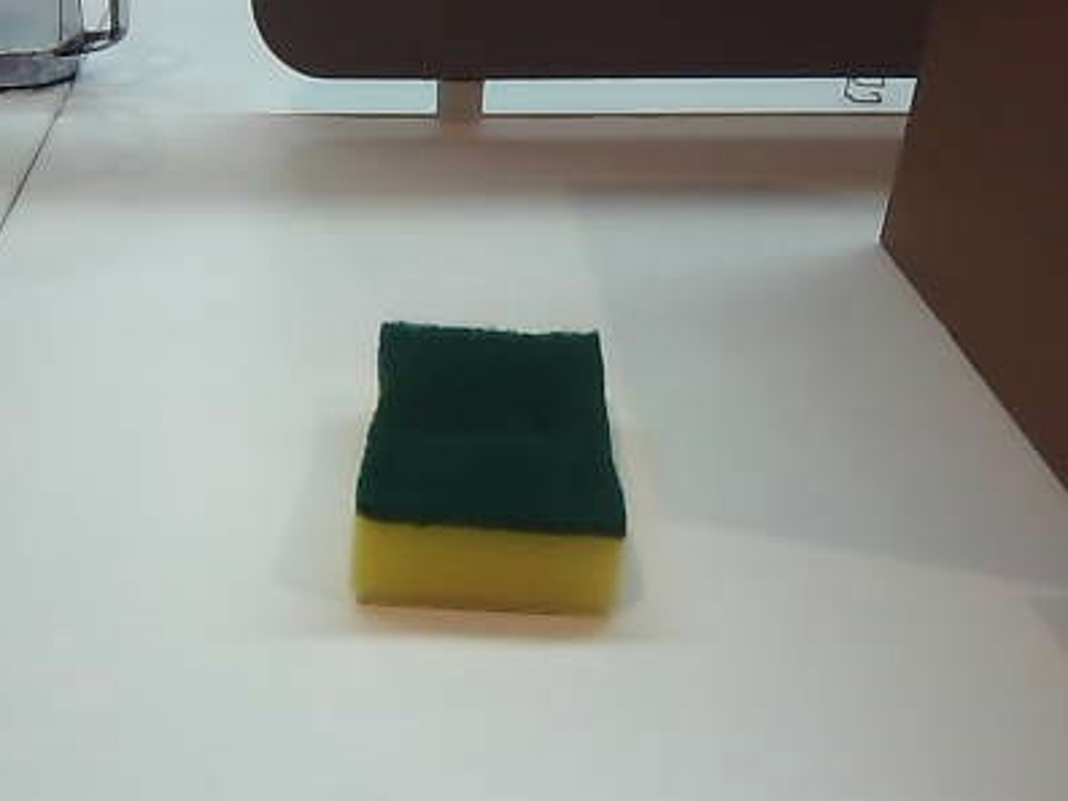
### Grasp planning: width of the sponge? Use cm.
6.8 cm

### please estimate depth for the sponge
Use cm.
31.1 cm

